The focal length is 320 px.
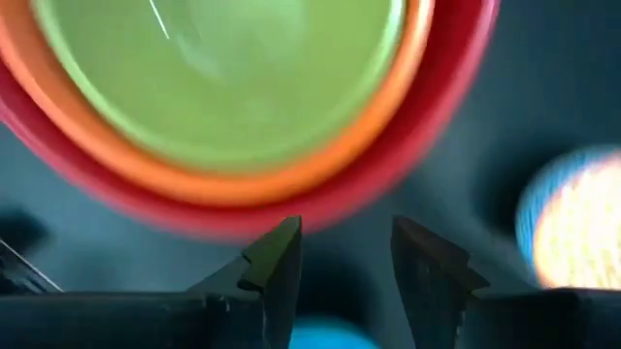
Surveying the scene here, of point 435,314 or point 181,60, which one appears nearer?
point 435,314

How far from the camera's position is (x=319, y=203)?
0.191 m

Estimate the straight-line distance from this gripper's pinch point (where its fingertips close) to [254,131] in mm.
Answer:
120

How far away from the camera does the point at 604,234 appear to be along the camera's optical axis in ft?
0.749

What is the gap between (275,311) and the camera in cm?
6.5

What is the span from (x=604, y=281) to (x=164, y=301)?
313 millimetres

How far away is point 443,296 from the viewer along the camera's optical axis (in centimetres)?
6.9

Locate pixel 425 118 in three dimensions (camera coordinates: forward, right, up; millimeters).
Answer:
(182, 66, 33)

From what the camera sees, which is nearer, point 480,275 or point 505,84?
point 480,275

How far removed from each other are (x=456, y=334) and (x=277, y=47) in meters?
0.204

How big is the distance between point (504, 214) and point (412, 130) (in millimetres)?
155

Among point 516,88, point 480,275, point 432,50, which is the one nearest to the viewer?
point 480,275

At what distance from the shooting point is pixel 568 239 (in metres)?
0.231

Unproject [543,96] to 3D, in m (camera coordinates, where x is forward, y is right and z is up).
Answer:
(0.259, 0.193, 0.066)

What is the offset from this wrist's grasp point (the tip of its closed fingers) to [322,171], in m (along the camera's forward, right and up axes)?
(0.088, -0.004, 0.021)

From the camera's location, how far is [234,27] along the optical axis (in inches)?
8.59

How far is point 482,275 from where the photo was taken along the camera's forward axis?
64mm

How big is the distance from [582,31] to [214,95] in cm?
29.3

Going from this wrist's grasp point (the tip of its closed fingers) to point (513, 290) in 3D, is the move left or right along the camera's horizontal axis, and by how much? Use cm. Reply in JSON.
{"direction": "right", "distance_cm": 2.7}

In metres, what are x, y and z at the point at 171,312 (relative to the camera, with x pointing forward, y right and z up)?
(0.034, -0.015, -0.015)

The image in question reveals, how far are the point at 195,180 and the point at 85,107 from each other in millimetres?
81

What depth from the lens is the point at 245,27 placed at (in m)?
0.218

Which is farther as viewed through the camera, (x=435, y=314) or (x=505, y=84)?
(x=505, y=84)

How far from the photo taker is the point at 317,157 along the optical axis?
196 millimetres

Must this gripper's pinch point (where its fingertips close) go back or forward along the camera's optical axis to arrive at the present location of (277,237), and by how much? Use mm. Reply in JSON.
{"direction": "back", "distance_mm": 26}

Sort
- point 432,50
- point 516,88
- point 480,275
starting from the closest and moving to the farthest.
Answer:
1. point 480,275
2. point 432,50
3. point 516,88

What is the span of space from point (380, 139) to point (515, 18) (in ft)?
0.553
